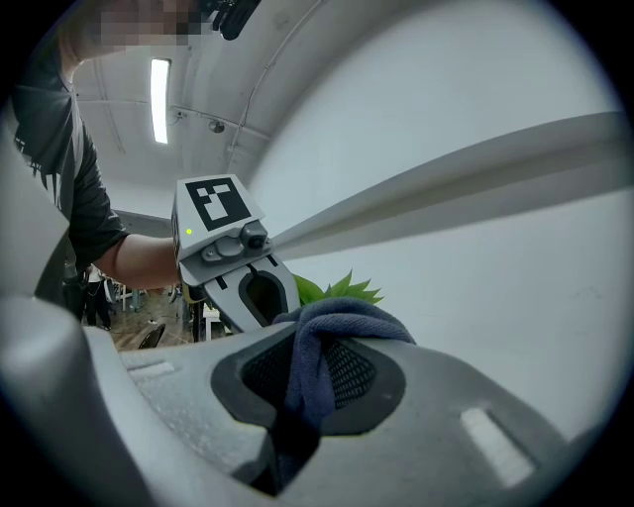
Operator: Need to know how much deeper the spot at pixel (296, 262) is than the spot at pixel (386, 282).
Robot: 0.53 meters
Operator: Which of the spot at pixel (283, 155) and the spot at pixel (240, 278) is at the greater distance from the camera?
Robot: the spot at pixel (283, 155)
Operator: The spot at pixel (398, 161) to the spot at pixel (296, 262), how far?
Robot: 0.86 meters
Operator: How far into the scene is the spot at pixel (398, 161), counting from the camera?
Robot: 0.39 meters
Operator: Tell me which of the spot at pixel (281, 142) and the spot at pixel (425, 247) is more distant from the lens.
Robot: the spot at pixel (281, 142)
